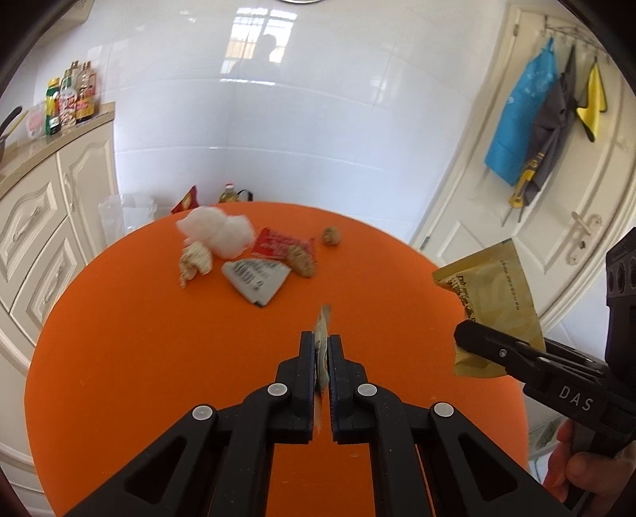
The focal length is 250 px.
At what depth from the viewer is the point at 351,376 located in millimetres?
82

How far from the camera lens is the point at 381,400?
0.210 ft

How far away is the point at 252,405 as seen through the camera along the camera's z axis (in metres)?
0.061

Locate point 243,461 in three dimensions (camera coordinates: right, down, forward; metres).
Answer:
(-0.016, 0.043, 0.040)

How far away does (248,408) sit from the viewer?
2.35 inches

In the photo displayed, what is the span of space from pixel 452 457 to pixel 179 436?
2.75 inches

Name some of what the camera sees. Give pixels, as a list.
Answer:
- orange round table (159,358)
- grey barcode wrapper (256,280)
- red wrapper (278,243)
- translucent bin (127,215)
- crumpled paper wad (195,261)
- white crumpled plastic bag (219,233)

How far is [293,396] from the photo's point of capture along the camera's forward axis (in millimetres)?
69

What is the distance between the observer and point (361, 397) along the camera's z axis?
0.066 metres

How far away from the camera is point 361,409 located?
0.065m

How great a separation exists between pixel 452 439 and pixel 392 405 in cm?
2.1

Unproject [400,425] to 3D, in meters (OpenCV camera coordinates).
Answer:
(0.022, 0.041, 0.051)

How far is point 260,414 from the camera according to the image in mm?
57
